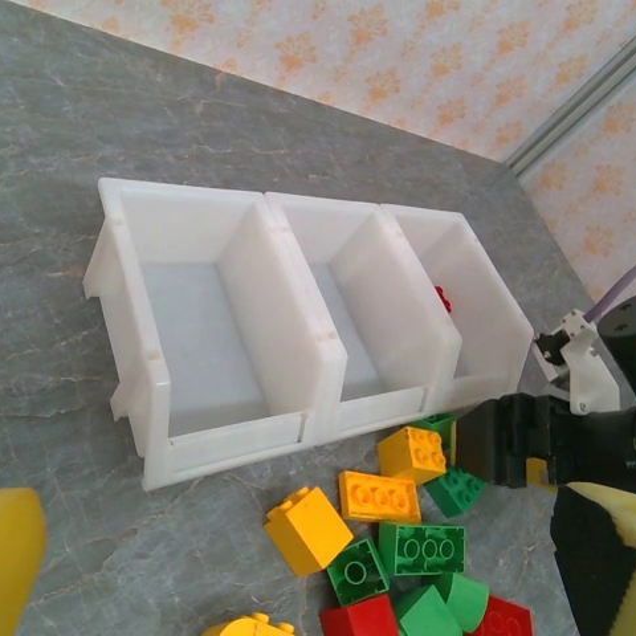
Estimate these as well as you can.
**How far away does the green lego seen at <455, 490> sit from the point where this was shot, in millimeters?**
roughly 401 mm

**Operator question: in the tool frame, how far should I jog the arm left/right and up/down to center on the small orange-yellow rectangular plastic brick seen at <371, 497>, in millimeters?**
right by 55 mm, down by 201 mm

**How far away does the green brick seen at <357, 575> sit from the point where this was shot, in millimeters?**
roughly 329 mm

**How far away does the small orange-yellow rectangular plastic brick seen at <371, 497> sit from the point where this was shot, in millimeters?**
roughly 368 mm

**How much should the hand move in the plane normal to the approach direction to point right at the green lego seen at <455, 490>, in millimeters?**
right by 125 mm, down by 222 mm

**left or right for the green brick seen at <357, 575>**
right

